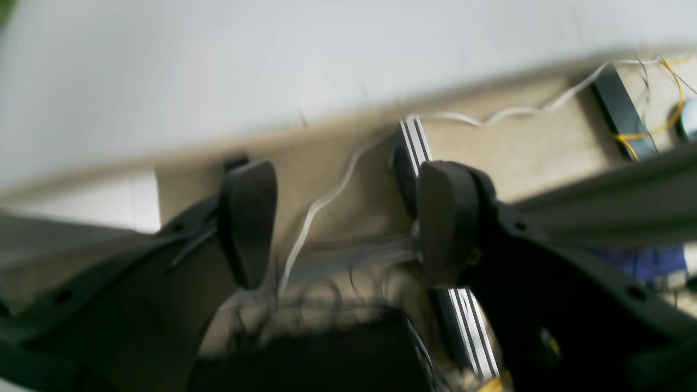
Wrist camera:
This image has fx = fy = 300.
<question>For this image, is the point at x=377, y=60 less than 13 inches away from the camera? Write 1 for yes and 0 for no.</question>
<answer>1</answer>
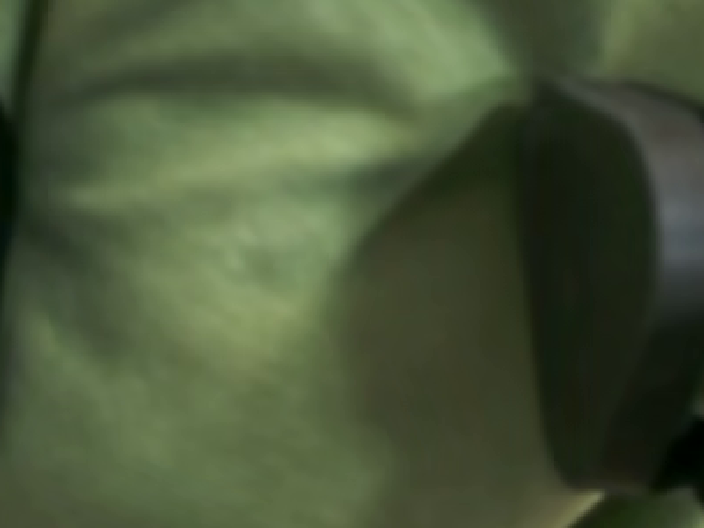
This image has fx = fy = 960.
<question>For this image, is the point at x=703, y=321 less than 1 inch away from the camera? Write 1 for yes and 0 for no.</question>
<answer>0</answer>
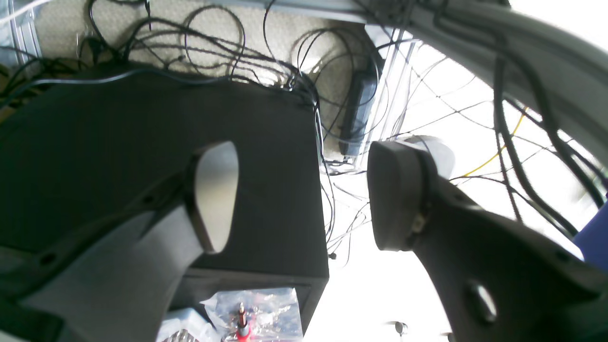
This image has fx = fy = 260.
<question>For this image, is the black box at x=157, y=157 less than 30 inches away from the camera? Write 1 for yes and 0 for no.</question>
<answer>1</answer>
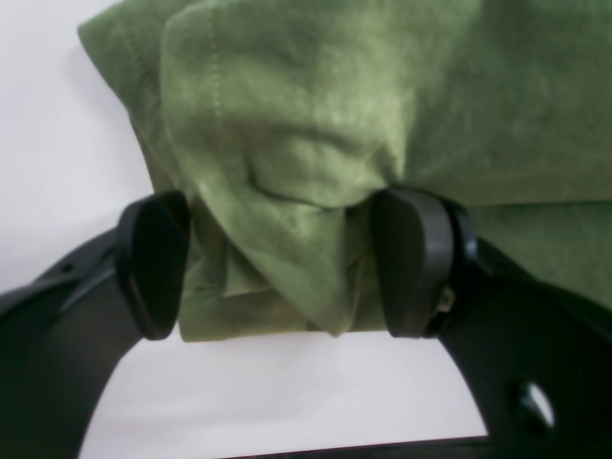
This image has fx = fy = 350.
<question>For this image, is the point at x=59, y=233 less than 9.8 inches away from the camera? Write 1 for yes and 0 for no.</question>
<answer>1</answer>
